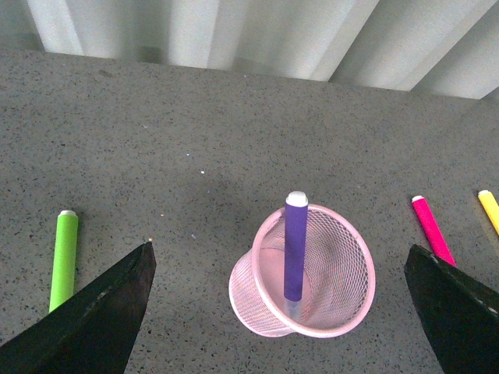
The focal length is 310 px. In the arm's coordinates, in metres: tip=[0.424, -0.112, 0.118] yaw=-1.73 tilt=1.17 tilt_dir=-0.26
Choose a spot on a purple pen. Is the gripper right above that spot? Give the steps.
Purple pen: pixel (297, 202)
Where the gripper would land: (199, 352)
Offset right in the picture ≈ 0.041 m
Offset up in the picture ≈ 0.072 m
Picture right, in the arm's axes = (cos(yaw), sin(yaw)) = (cos(-1.73), sin(-1.73)) = (-0.159, -0.987)
Picture up, in the arm's axes = (-sin(yaw), cos(yaw)) = (0.987, -0.159)
Move = offset right · picture right + offset up · picture up = 0.041 · (-0.159, -0.987) + 0.072 · (0.987, -0.159) = (0.065, -0.052) m
New position = tip + move = (0.424, -0.112) + (0.065, -0.052) = (0.489, -0.164) m
Distance to move = √(0.065² + (-0.052)²) = 0.083 m
Lined up (within 0.02 m)? 0.083 ≥ 0.02, so no
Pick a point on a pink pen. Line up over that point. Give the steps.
Pink pen: pixel (429, 222)
Where the gripper would land: (199, 352)
Offset right in the picture ≈ 0.261 m
Offset up in the picture ≈ 0.149 m
Picture right, in the arm's axes = (cos(yaw), sin(yaw)) = (cos(-1.73), sin(-1.73)) = (-0.159, -0.987)
Picture up, in the arm's axes = (-sin(yaw), cos(yaw)) = (0.987, -0.159)
Move = offset right · picture right + offset up · picture up = 0.261 · (-0.159, -0.987) + 0.149 · (0.987, -0.159) = (0.106, -0.281) m
New position = tip + move = (0.424, -0.112) + (0.106, -0.281) = (0.530, -0.393) m
Distance to move = √(0.106² + (-0.281)²) = 0.300 m
Already lined up (within 0.02 m)? 0.300 ≥ 0.02, so no
